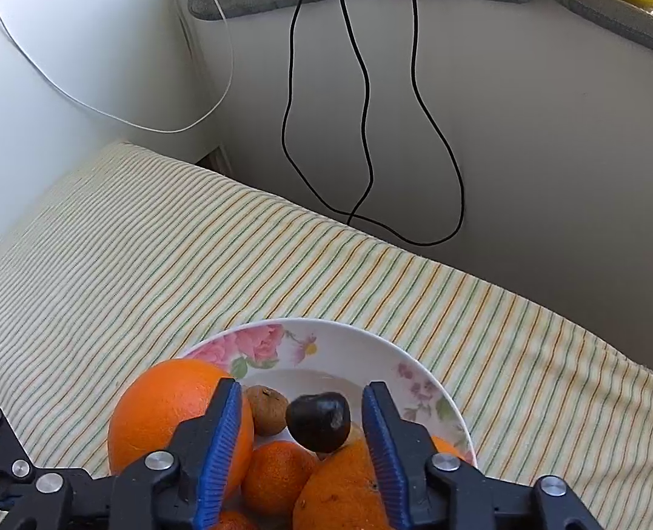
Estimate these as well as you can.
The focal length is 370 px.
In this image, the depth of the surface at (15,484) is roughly 73 mm.
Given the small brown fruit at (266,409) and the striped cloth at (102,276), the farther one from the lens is the striped cloth.
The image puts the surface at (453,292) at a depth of 231 mm.
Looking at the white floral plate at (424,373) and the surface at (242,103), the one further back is the surface at (242,103).
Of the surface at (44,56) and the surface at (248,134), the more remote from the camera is the surface at (248,134).
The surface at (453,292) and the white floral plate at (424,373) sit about 81 mm from each other.
